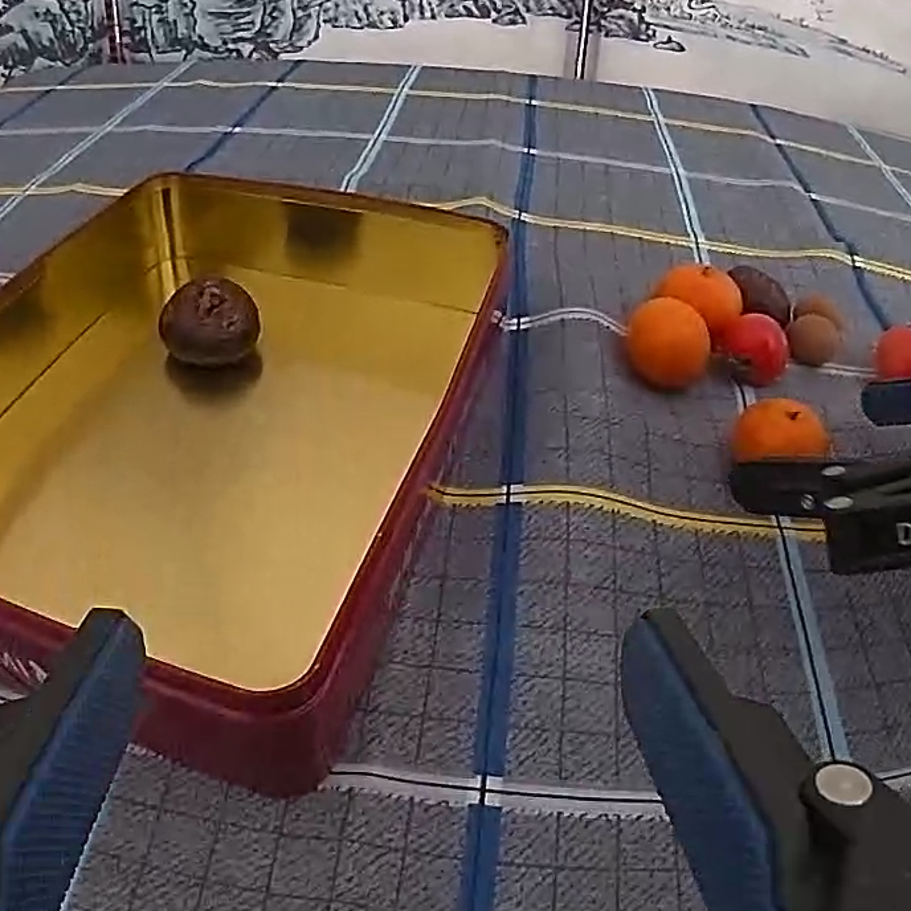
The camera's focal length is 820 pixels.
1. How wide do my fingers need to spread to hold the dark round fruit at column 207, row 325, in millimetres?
Approximately 41 mm
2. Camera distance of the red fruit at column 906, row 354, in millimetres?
Approximately 318 mm
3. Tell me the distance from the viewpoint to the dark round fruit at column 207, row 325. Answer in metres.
Approximately 0.321 m
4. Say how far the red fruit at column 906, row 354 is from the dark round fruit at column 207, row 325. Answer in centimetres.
Approximately 31.1 cm
